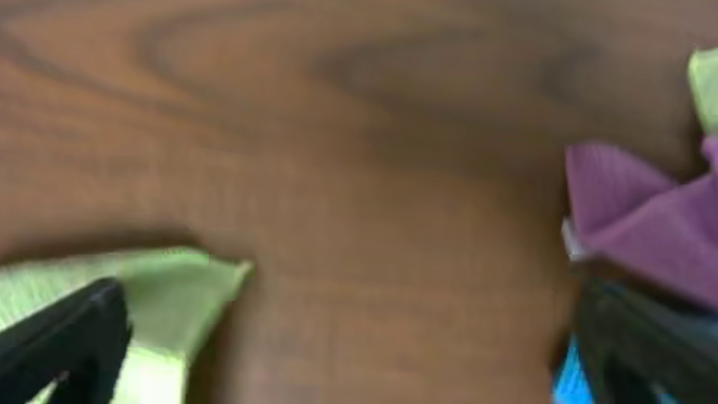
Q: can u tell if the green fabric near (182, 284) is left or right of gripper
[a] right
[b] left
A: b
Q: can u tell if the cloth near (711, 236) is left or right of gripper
[a] left
[b] right
A: b
Q: How far away from the viewer does the cloth near (711, 236) sit?
[a] 235 mm
[b] 128 mm
A: a
Q: What is the distance between the camera and the green fabric near (182, 284)?
[a] 371 mm
[b] 151 mm
[c] 237 mm
[d] 96 mm
A: c
